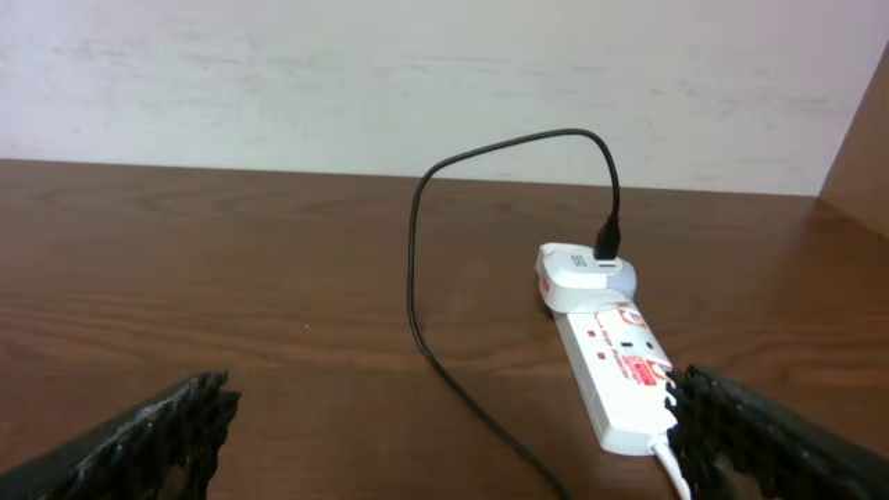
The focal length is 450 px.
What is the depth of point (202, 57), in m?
0.539
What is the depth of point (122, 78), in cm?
54.9
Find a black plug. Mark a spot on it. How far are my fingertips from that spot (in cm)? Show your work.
Where the fingertips would meet: at (439, 413), depth ≈ 9.5 cm
Black plug: at (609, 234), depth ≈ 34.9 cm
Ahead = object depth - fingertip depth = 34.9 - 9.5 = 25.4 cm
Right of the fingertips ≈ 13.1 cm
Down from the fingertips ≈ -4.6 cm
Distance = √(ahead² + right² + down²) = √(25.4² + 13.1² + (-4.6)²) = 28.9 cm
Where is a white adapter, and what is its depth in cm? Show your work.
Position in the image: (588, 285)
Opposite edges: (573, 245), (654, 452)
Span in pixels = √((654 - 573)² + (452 - 245)²) = 222 px
Real span ≈ 15.7 cm
Distance = focal length × real span / span in pixels = 450 × 15.7 / 222 = 31.8 cm
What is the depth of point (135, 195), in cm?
53.7
